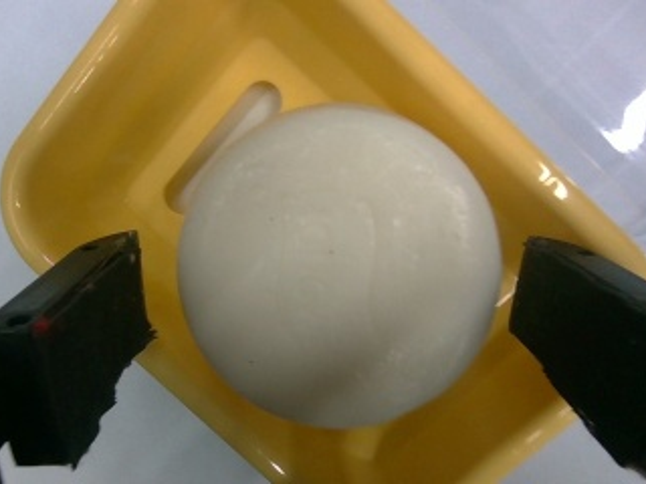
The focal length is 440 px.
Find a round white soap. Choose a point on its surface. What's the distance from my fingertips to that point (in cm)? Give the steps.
Where the fingertips would meet: at (328, 267), depth ≈ 11.2 cm
Round white soap: at (342, 267), depth ≈ 8.0 cm
Forward = object depth − fingertip depth = 8.0 − 11.2 = -3.2 cm
Right of the fingertips ≈ -0.1 cm
Down from the fingertips ≈ -0.2 cm
Straight-line distance = √(forward² + right² + down²) = √((-3.2)² + (-0.1)² + (-0.2)²) = 3.2 cm
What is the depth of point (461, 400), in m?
0.115
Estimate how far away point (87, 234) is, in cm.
11.6
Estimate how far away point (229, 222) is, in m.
0.085
